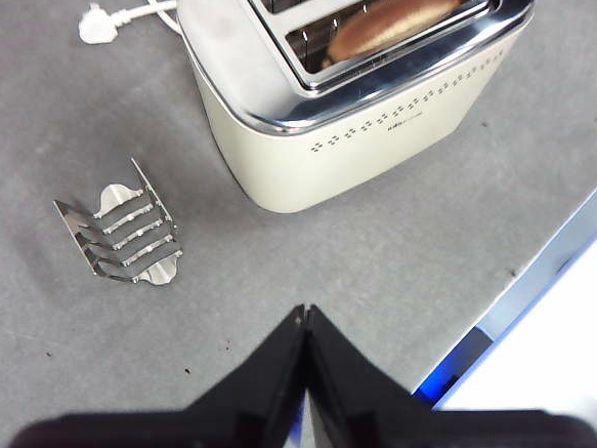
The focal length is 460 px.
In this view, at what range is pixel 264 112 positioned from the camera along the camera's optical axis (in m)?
0.296

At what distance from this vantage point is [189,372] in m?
0.420

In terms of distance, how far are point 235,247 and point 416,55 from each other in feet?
0.802

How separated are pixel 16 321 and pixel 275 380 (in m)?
0.432

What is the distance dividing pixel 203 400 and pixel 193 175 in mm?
417

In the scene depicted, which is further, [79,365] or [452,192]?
[452,192]

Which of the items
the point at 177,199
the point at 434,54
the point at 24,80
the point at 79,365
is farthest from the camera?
the point at 24,80

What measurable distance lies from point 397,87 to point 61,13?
1.443 feet

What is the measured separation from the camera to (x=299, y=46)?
33.4 cm

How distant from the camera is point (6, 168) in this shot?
1.582ft

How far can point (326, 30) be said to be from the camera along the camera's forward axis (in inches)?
13.32

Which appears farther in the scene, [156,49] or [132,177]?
[156,49]

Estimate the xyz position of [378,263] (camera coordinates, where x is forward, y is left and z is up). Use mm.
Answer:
(454, -78, -39)

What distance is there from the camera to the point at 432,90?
1.126ft

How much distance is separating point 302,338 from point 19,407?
409 mm

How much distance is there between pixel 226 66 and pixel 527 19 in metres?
0.218

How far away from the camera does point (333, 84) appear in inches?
12.00

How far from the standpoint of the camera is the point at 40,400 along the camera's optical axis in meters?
0.411

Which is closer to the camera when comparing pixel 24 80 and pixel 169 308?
pixel 169 308

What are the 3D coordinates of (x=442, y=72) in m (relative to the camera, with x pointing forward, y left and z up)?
(0.322, -0.100, 0.105)

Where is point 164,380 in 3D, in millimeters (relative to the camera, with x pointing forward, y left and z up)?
(418, 120, -140)

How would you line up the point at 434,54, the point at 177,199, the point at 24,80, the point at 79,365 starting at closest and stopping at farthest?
the point at 434,54 → the point at 79,365 → the point at 177,199 → the point at 24,80

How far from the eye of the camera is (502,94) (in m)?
0.518
